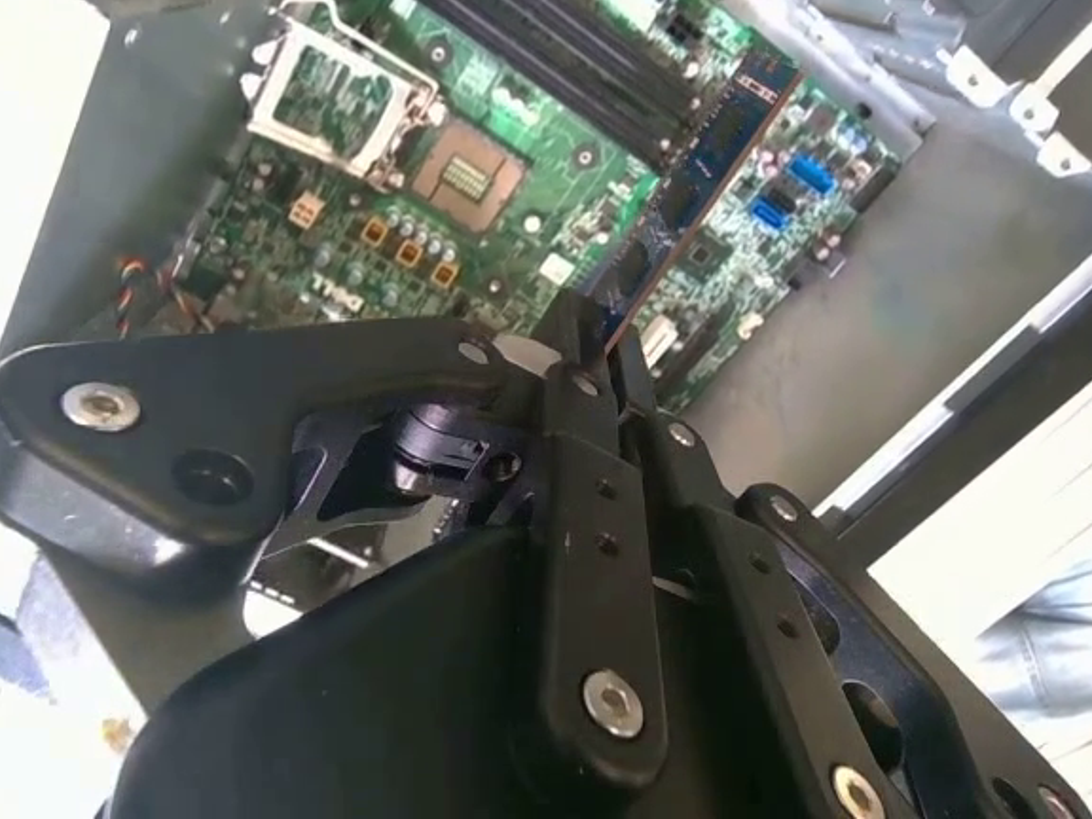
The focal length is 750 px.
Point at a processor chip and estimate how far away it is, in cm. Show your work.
Location: (471, 175)
Edges: (430, 151), (506, 202)
Size in pixels = sqrt((506 - 430)^2 + (202 - 151)^2) = 92 px
Actual size ≈ 4.0 cm
Distance = focal length * actual size / size in pixels = 750 * 4.0 / 92 = 32.6 cm
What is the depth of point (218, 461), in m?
0.072
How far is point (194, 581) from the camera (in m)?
0.067
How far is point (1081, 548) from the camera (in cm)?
49.4
